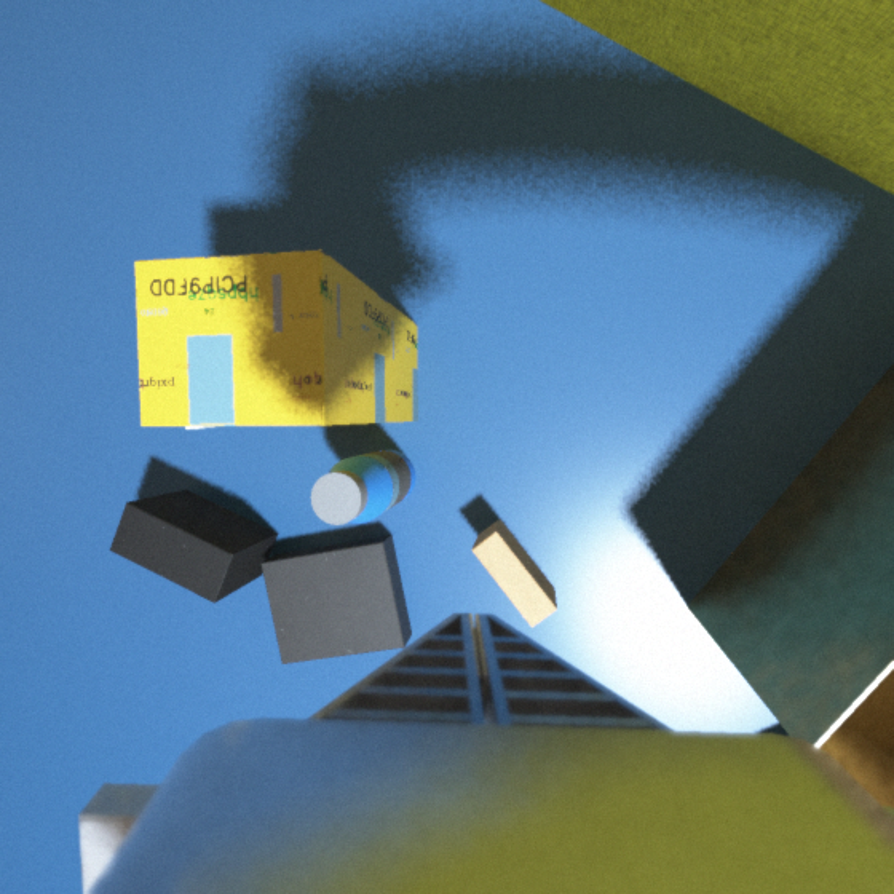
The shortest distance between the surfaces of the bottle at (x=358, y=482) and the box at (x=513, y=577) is 6.1 cm.
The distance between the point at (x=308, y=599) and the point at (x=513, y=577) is 15.8 cm.
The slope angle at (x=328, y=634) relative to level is 0°.
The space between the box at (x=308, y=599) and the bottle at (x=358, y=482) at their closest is 2.4 cm.
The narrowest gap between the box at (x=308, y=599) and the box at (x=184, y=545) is 0.5 cm.
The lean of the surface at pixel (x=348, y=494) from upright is 89°.
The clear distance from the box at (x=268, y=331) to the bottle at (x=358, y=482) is 2.2 cm.
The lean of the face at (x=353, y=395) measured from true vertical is 0°.
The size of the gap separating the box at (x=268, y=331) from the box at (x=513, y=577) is 9.7 cm.
